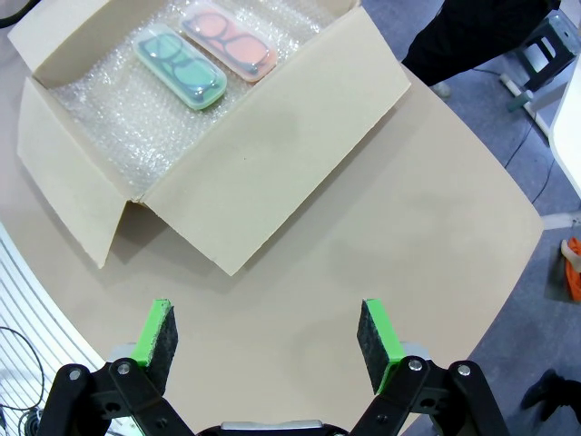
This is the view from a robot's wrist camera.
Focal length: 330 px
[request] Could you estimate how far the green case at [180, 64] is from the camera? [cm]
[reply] 38 cm
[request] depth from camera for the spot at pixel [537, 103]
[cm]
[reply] 138 cm
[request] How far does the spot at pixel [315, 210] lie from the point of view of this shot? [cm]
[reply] 41 cm
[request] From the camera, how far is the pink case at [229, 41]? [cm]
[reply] 39 cm
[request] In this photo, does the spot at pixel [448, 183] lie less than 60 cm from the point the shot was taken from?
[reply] yes
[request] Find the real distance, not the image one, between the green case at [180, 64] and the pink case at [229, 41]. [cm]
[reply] 7 cm
